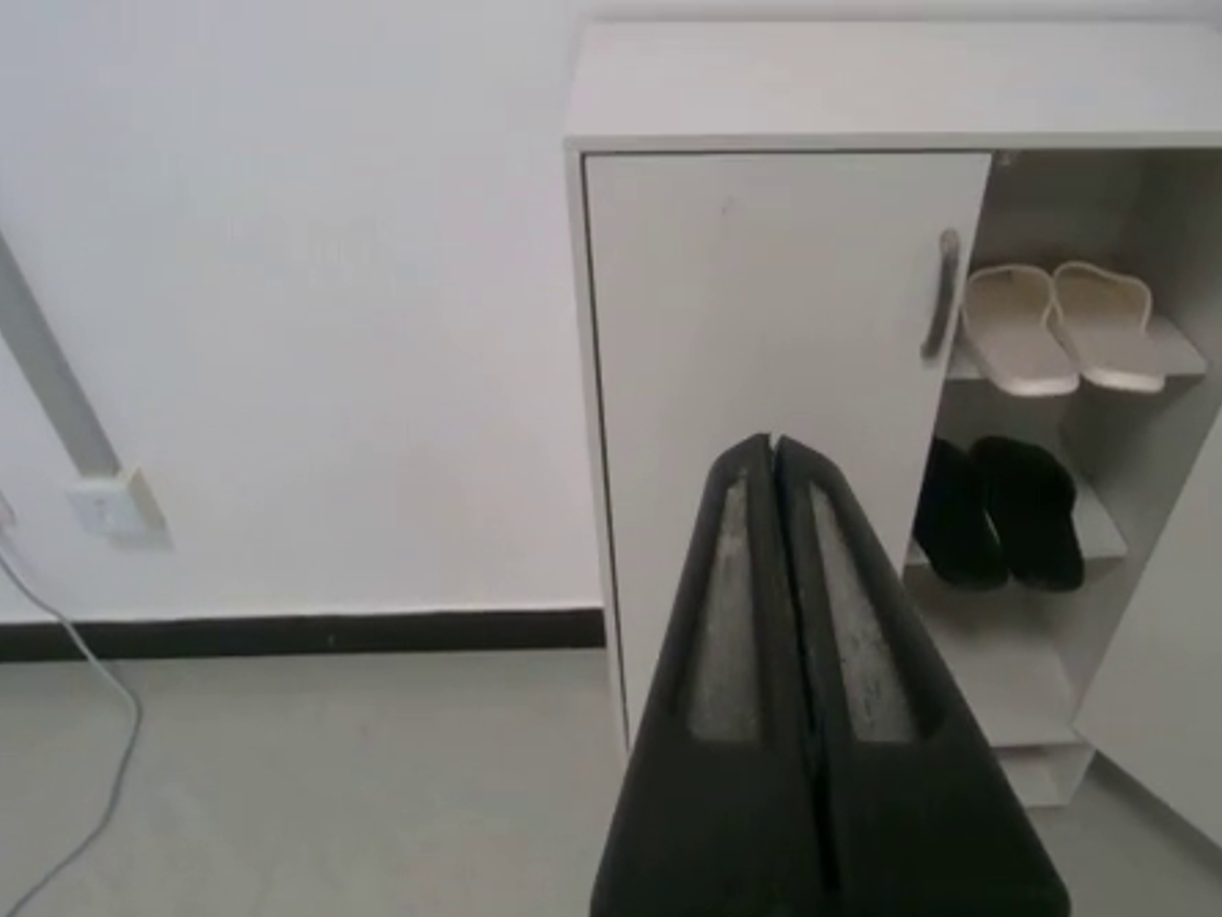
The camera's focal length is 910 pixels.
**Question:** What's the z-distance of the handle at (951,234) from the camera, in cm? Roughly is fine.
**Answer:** Approximately 59 cm

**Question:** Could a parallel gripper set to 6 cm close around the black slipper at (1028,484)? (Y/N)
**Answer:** N

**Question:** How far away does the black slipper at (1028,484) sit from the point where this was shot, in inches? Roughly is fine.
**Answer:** Approximately 37 in

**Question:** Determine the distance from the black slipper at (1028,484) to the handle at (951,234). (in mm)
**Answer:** Approximately 423 mm

